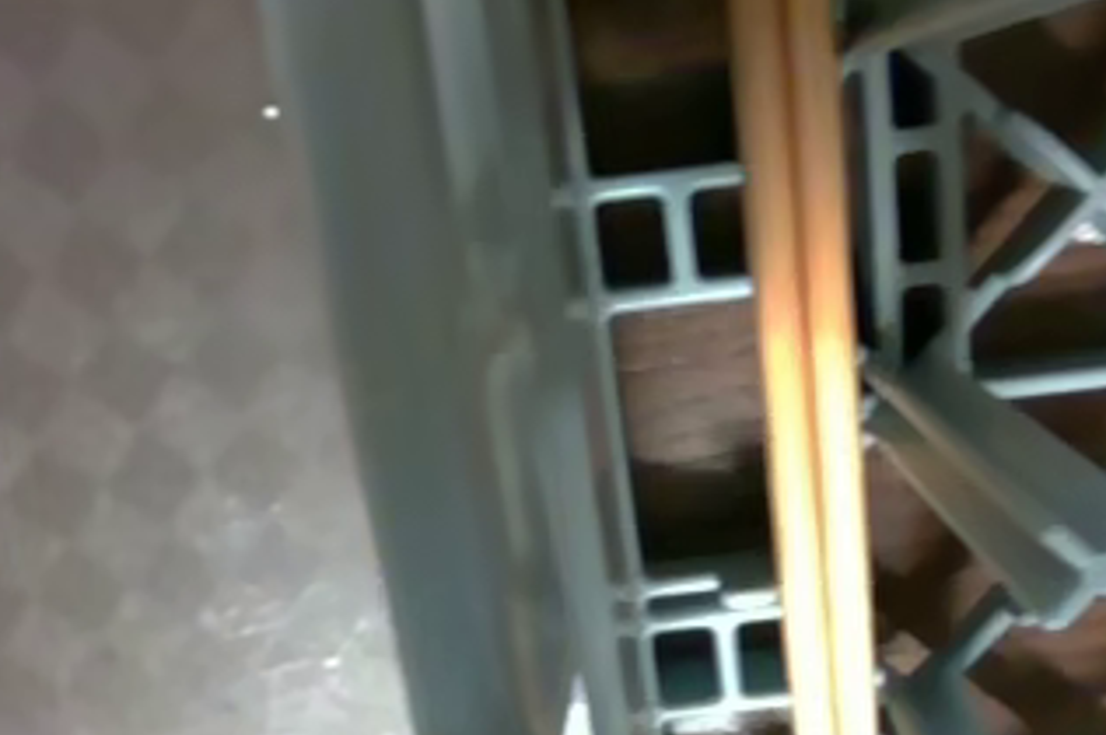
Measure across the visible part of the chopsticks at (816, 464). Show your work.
Real span ≈ 1.4 cm
Edges: (767, 468), (861, 461)
Span in pixels = √((861 − 767)² + (468 − 461)²) = 94 px
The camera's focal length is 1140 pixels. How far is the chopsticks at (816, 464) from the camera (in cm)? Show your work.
Distance = focal length × real span / span in pixels = 1140 × 1.4 / 94 = 17.0 cm
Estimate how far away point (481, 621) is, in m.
0.091
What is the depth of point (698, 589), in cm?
18.1
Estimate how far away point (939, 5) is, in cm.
12.4
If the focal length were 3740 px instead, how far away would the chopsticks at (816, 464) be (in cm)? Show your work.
Distance = focal length × real span / span in pixels = 3740 × 1.4 / 94 = 55.7 cm
